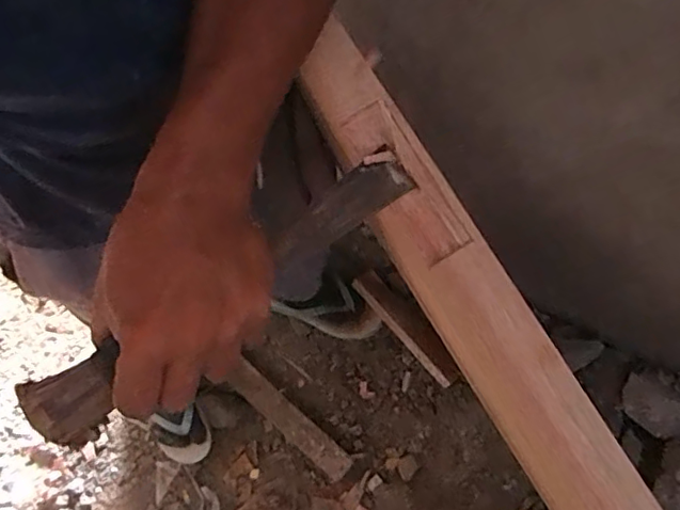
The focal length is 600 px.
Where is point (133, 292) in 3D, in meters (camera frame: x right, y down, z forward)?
(-0.101, 0.019, 0.290)

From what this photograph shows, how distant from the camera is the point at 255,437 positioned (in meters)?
1.075

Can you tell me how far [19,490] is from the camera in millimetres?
1016

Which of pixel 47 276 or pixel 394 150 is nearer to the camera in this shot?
pixel 394 150

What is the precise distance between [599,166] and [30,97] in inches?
22.59

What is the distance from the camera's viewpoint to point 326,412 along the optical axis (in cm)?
108.9

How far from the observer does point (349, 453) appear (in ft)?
3.463

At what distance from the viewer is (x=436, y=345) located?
106.0cm

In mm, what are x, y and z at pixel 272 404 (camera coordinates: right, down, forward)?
(-119, 267, 1040)

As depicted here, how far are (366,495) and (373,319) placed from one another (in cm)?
31.4

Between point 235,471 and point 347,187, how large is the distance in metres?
0.862

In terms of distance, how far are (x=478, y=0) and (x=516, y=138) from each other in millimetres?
176

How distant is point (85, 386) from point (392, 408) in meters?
0.841

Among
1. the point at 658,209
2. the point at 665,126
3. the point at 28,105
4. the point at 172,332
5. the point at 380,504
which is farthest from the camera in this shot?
the point at 380,504

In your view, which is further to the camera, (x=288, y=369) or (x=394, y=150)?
(x=288, y=369)

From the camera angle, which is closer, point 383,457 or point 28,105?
point 28,105

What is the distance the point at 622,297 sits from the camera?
870mm

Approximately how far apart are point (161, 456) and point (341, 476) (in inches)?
13.03

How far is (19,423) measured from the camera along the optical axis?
108.2 cm

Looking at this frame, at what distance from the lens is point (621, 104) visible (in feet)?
1.926

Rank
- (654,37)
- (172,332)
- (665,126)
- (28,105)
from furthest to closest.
(665,126)
(654,37)
(28,105)
(172,332)

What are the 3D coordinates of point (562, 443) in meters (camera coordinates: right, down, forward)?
(0.119, 0.101, 0.316)

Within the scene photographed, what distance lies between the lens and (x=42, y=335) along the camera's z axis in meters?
1.141
